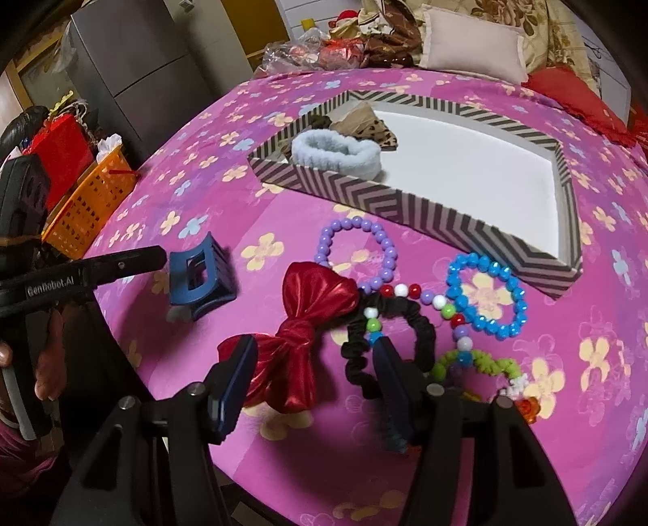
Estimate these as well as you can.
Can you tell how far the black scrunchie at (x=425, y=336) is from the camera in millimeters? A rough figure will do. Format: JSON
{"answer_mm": 127}
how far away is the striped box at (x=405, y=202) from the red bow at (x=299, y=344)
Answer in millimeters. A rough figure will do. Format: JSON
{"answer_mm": 119}
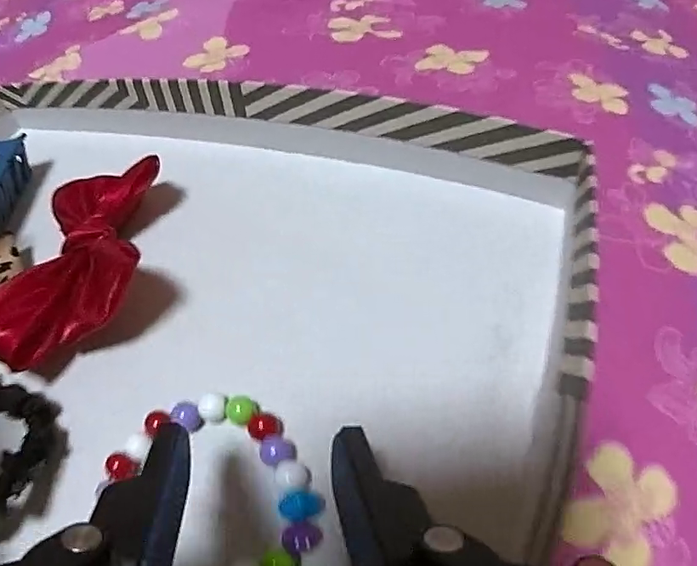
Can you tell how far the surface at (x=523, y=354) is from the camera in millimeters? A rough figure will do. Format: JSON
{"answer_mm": 164}
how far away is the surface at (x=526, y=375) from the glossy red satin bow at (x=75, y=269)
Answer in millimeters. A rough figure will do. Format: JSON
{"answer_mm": 160}
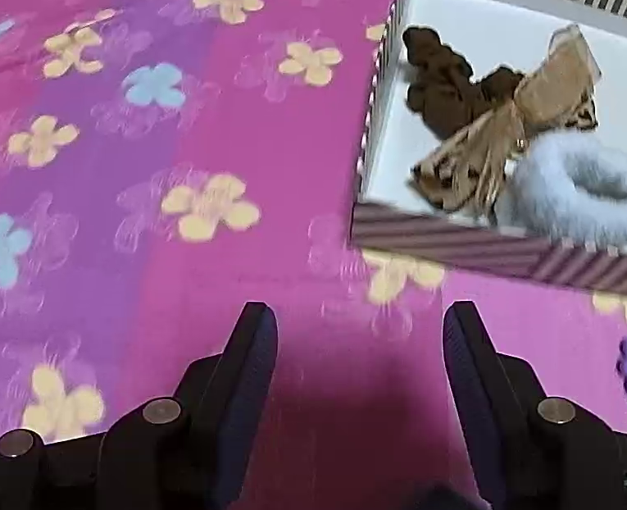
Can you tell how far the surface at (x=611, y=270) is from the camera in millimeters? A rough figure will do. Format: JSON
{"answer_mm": 183}
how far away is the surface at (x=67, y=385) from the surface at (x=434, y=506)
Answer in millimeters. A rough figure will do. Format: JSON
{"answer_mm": 146}
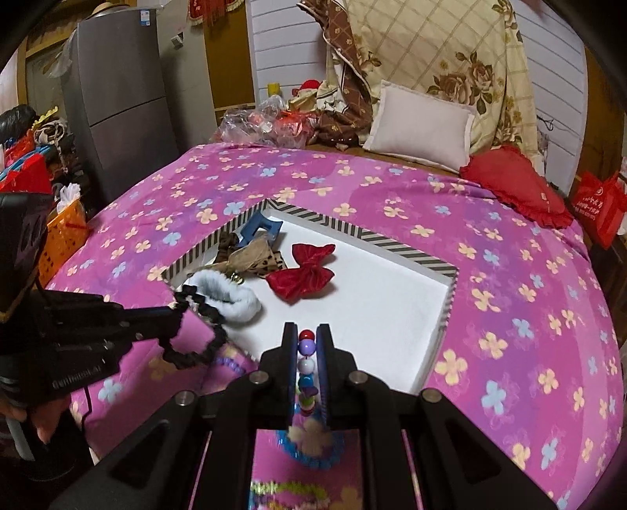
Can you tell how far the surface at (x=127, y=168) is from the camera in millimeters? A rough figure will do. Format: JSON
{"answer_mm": 1008}
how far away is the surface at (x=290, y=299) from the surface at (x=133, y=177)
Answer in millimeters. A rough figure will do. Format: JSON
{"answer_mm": 1368}
